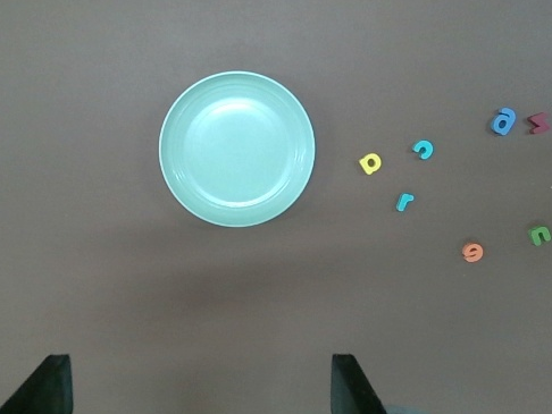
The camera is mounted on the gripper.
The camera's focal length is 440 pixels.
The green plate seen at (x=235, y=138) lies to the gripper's right.
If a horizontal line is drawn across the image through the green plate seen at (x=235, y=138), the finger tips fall below it.
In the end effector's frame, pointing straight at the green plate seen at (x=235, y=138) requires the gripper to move up.
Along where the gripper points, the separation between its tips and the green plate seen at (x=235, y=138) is 420 mm.
